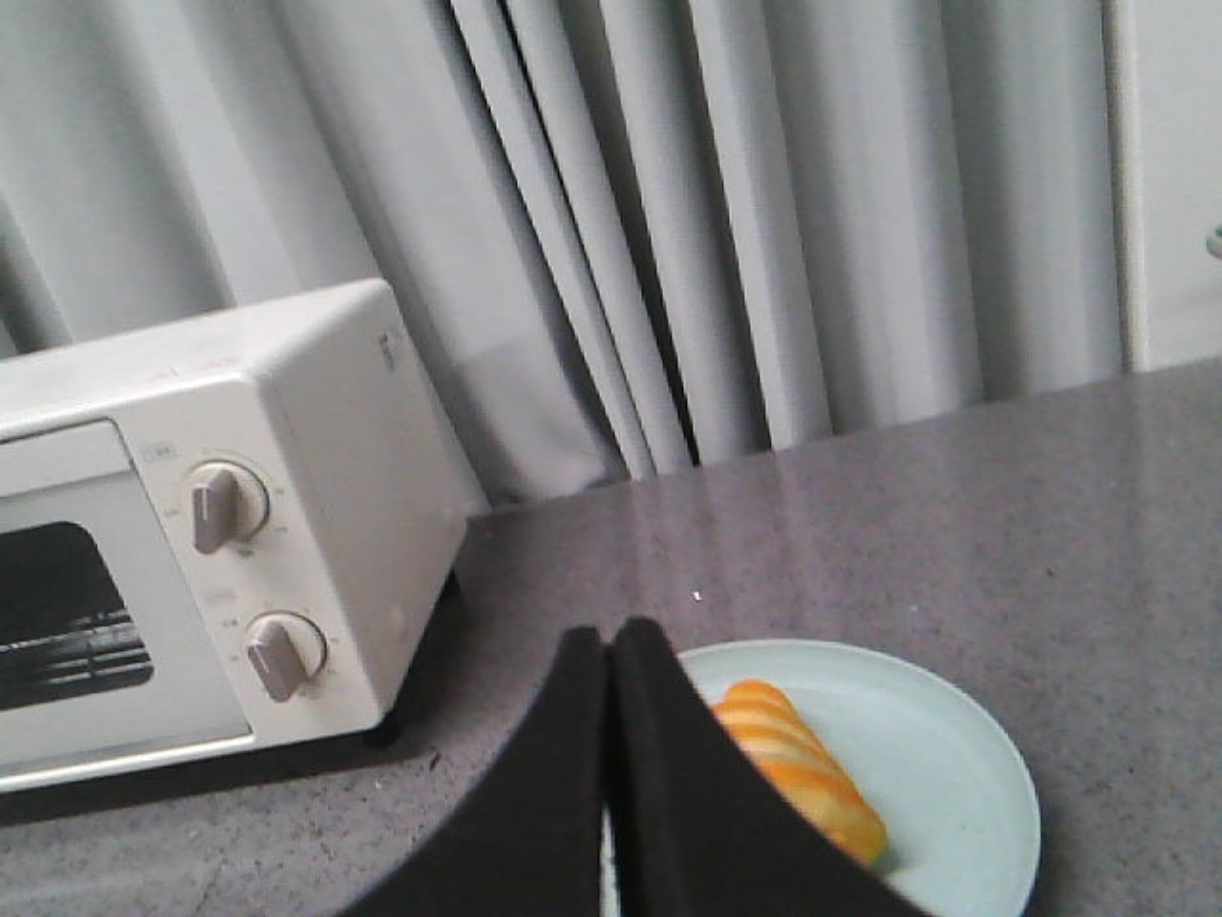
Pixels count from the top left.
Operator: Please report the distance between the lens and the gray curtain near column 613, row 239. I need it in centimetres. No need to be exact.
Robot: 67
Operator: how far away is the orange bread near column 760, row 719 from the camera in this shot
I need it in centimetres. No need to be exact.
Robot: 36
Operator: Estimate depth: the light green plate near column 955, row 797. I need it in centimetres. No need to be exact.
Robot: 35
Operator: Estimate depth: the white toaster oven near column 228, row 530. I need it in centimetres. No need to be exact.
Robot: 39
